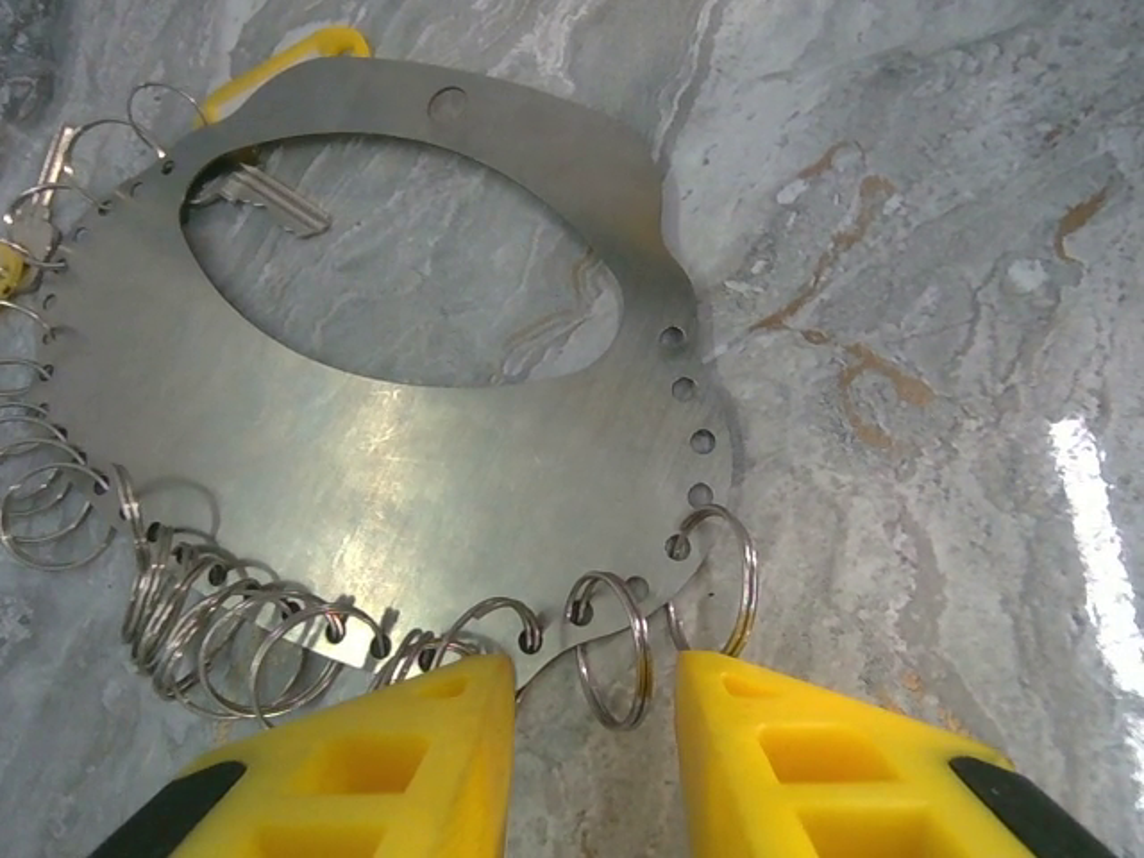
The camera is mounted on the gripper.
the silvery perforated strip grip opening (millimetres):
111
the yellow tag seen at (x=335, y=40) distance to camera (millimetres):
171
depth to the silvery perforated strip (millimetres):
130
